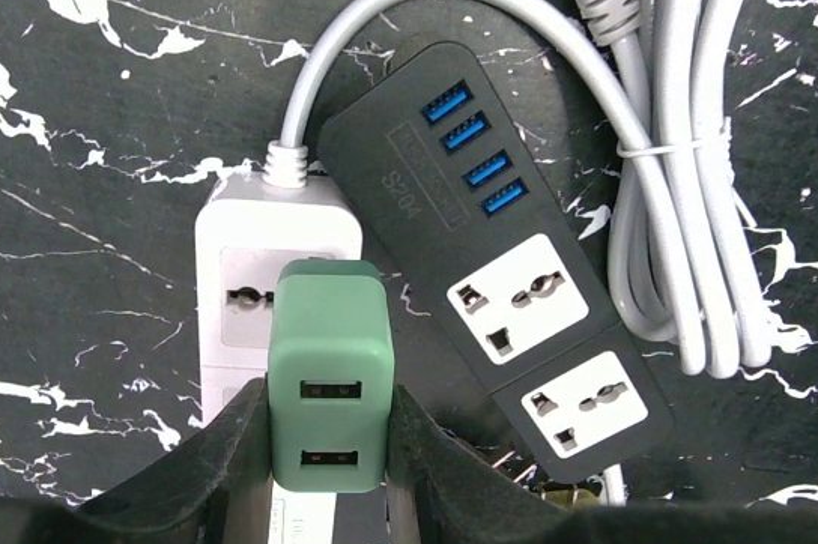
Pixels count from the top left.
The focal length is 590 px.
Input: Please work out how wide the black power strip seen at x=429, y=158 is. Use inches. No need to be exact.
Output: About 2 inches.
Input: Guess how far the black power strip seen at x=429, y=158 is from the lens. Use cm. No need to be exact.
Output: About 16 centimetres.
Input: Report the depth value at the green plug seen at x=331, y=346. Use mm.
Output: About 116 millimetres.
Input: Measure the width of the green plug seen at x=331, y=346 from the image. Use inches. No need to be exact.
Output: About 1 inch.
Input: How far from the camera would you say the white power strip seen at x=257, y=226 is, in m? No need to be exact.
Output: About 0.17 metres.
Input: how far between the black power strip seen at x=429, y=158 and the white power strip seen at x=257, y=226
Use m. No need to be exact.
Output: About 0.05 metres.
